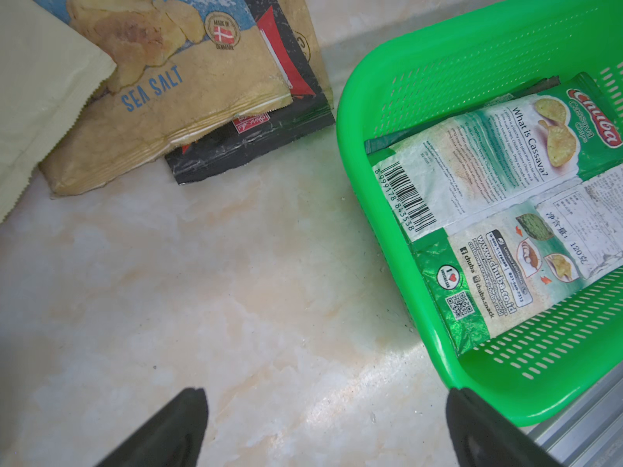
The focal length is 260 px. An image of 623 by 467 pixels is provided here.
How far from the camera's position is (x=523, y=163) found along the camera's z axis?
0.24 meters

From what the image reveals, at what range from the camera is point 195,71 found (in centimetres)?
22.6

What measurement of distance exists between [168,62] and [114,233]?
0.456 ft

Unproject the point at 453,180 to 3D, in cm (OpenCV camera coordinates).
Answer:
(12.7, -4.3, 23.1)

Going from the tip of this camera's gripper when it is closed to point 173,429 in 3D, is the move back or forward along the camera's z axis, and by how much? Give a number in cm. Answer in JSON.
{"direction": "back", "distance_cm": 1.8}

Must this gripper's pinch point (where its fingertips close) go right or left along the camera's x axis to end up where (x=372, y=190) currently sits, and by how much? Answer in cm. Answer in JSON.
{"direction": "right", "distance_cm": 3.7}

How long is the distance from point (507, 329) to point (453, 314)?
0.05 metres

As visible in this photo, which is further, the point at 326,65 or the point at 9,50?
the point at 326,65

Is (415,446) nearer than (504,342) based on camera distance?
No

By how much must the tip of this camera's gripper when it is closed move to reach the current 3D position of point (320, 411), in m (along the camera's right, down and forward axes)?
(0.006, 0.098, 0.139)

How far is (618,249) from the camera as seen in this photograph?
234 mm

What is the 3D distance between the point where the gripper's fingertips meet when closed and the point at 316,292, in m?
0.15

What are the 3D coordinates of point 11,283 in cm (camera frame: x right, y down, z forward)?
(-23.2, 3.7, 20.7)

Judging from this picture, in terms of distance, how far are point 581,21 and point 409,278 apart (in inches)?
11.47

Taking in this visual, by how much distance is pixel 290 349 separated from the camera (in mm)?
235

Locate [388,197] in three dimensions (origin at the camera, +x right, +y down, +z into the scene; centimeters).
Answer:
(6.8, -2.9, 22.9)

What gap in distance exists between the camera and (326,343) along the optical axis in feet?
0.79

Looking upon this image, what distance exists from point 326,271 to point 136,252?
0.17 meters

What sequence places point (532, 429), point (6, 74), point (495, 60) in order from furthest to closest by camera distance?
point (532, 429)
point (495, 60)
point (6, 74)

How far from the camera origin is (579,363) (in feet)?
0.60

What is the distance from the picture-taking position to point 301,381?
233mm

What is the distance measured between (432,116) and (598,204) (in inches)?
6.82

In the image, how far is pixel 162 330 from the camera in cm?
22.0

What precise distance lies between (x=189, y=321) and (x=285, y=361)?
0.09 metres

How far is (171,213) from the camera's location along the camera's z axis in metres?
0.23

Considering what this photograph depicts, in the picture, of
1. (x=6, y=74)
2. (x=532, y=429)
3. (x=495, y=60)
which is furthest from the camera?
(x=532, y=429)
